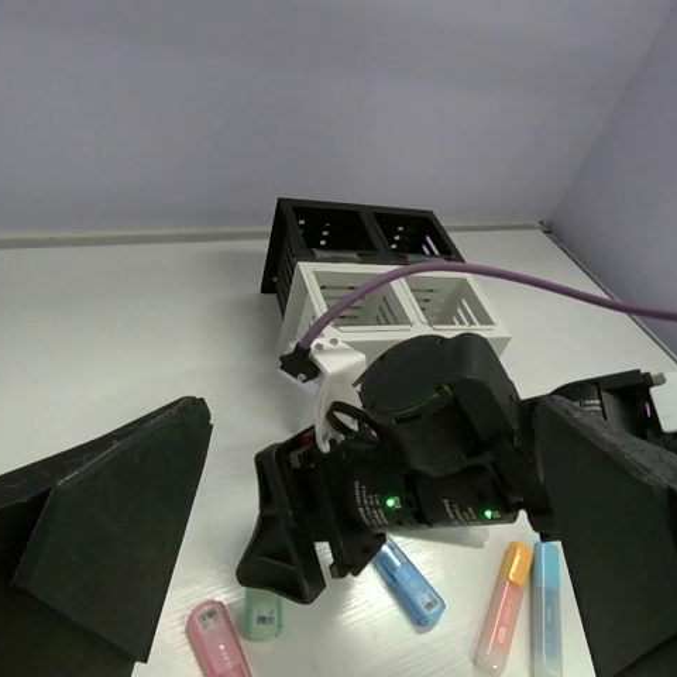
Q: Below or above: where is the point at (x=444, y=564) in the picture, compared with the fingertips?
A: Below
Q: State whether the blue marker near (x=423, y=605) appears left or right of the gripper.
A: Right
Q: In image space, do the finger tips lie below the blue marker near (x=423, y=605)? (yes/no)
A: No
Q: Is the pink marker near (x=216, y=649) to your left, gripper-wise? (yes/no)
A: Yes
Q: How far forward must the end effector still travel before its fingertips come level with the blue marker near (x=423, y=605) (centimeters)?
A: 3.3 cm
